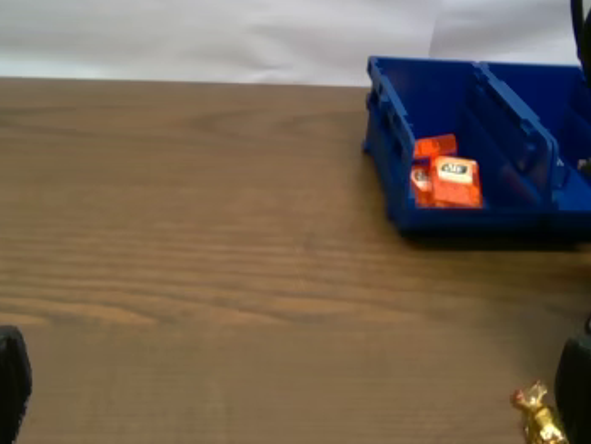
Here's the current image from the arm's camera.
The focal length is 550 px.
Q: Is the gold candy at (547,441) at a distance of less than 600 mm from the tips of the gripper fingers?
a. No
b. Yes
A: b.
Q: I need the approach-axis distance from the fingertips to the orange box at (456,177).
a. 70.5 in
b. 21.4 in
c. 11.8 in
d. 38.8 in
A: c.
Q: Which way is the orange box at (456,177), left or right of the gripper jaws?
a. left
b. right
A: b.
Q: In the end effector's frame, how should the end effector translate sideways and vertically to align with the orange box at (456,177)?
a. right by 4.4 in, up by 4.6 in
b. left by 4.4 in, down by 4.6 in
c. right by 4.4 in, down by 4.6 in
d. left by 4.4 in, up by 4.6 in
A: c.
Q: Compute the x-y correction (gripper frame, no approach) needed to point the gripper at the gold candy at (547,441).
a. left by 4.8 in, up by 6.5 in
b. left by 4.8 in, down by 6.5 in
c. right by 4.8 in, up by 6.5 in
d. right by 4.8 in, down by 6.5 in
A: d.
